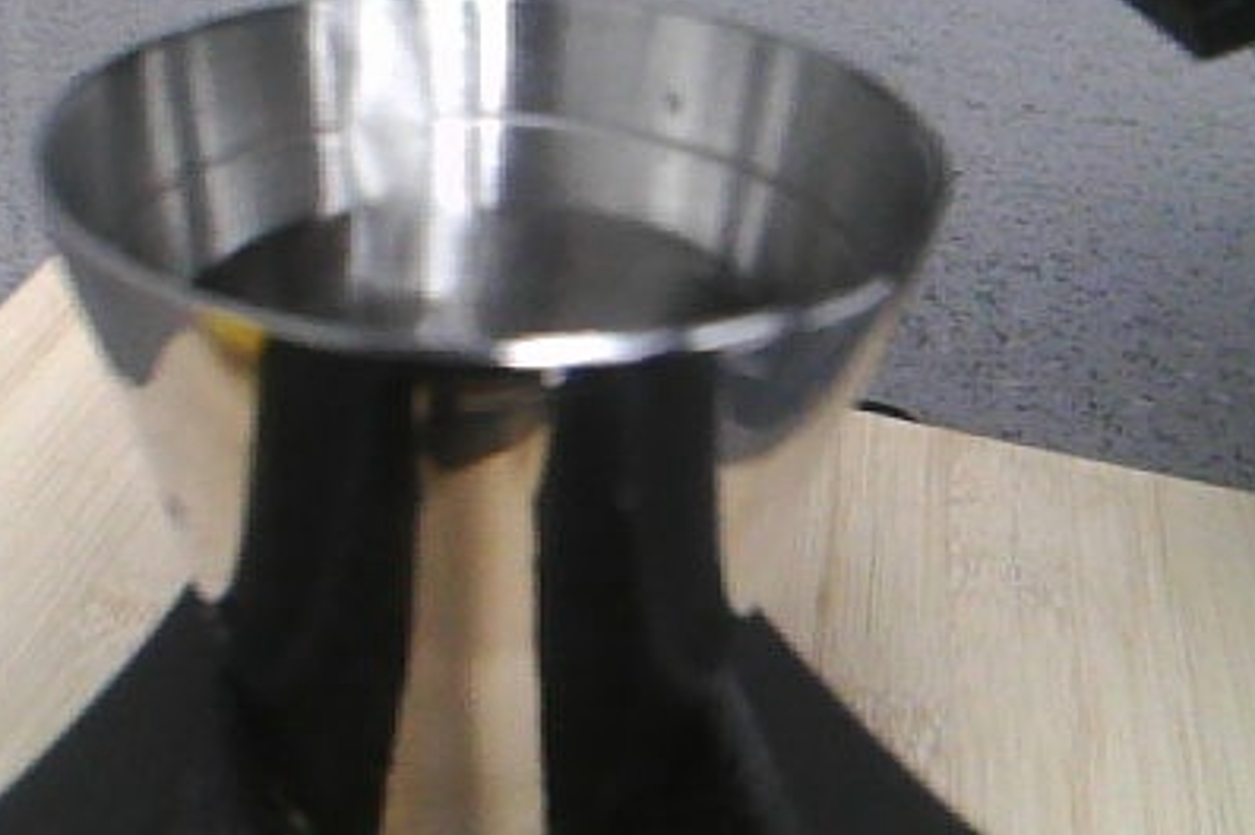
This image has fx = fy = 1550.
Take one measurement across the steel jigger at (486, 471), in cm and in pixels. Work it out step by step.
Physical size ≈ 3.9 cm
Endpoints: (76, 288), (760, 594)
Size in the image = sqrt((760 - 76)^2 + (594 - 288)^2) = 749 px
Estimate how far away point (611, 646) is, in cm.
7.7
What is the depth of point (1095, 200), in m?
0.453
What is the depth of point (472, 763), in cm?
8.2
